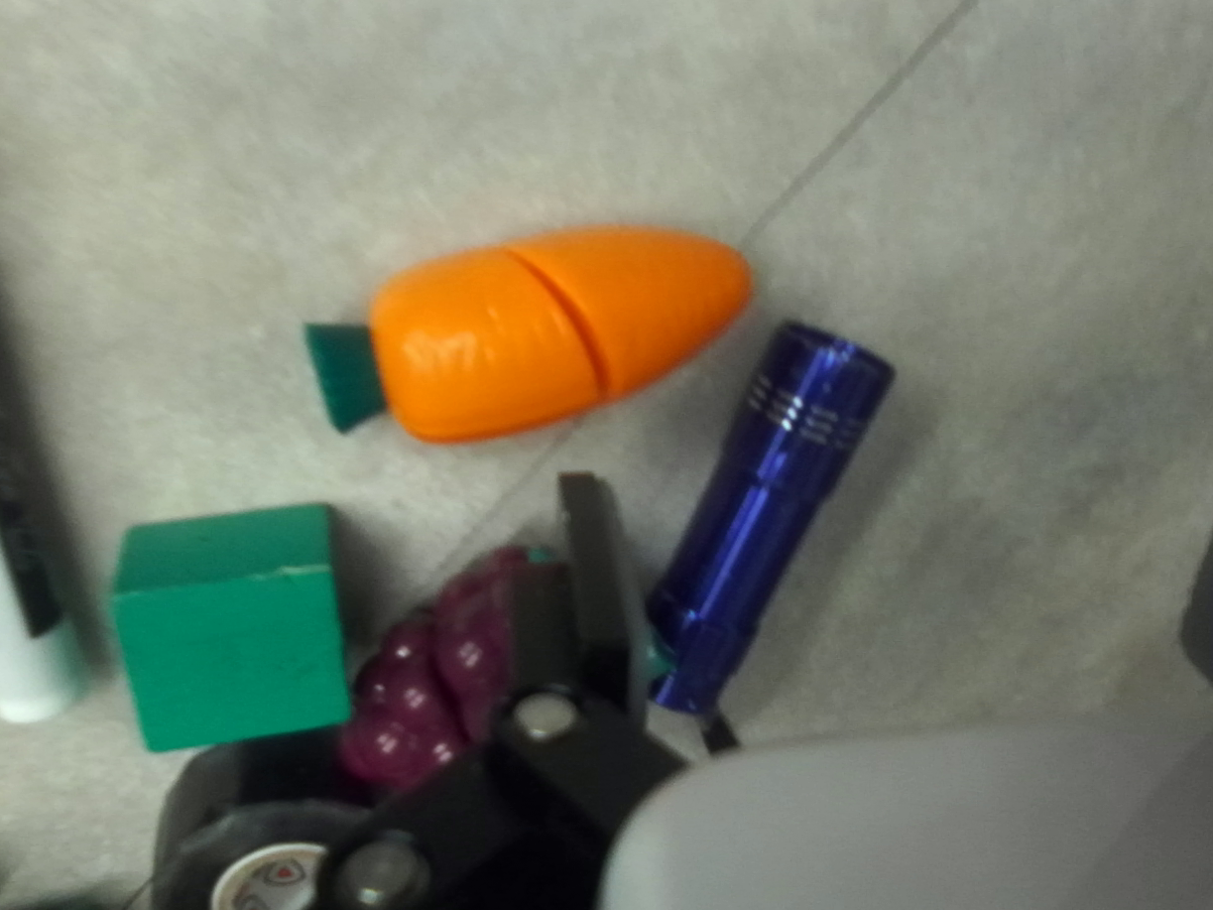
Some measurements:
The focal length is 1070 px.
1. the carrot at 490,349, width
I'd put it at 3.1 cm.
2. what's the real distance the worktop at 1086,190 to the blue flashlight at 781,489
8.8 cm
